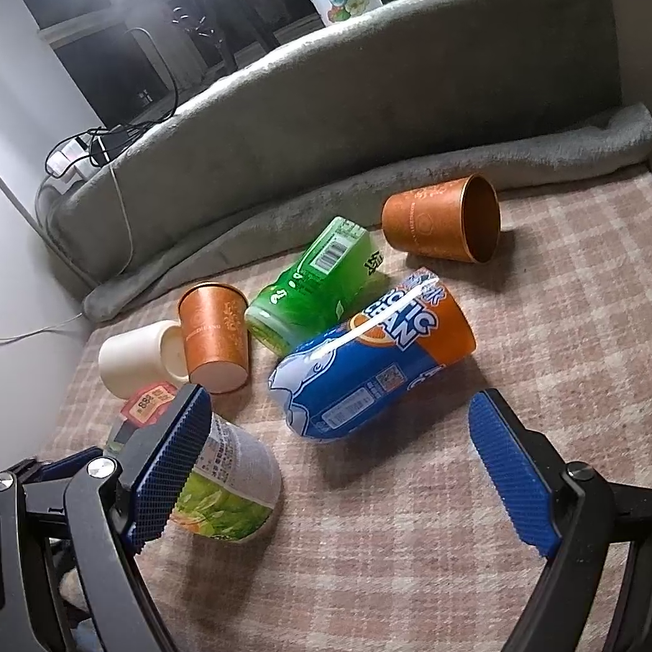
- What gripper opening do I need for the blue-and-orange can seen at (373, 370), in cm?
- The blue-and-orange can seen at (373, 370): about 5.6 cm.
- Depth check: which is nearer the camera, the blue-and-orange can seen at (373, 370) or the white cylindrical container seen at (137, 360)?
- The blue-and-orange can is in front.
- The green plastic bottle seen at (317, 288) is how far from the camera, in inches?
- 11.6 in from the camera.
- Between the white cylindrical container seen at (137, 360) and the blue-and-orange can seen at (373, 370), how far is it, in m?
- Roughly 0.242 m in a straight line.
